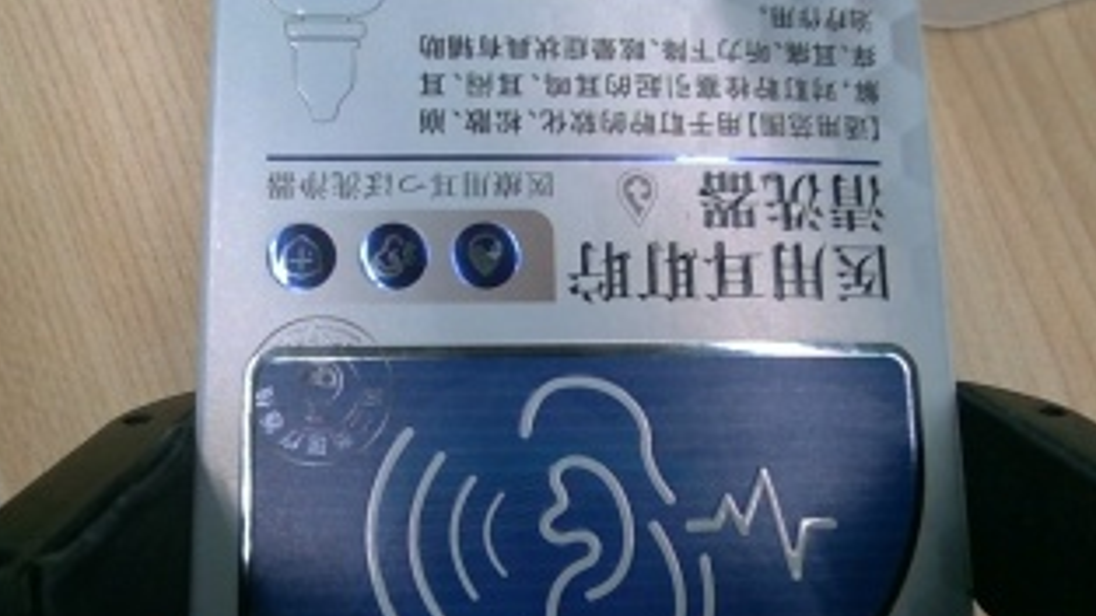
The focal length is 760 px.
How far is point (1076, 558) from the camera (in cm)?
6.9
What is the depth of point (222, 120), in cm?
7.9
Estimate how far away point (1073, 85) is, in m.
0.13
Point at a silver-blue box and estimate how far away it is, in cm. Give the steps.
Location: (565, 362)
Edges: (204, 358), (947, 358)
Size in pixels = 947 - 204 = 743 px
True size ≈ 7.8 cm
Distance from the camera = focal length × true size / size in pixels = 760 × 7.8 / 743 = 8.0 cm
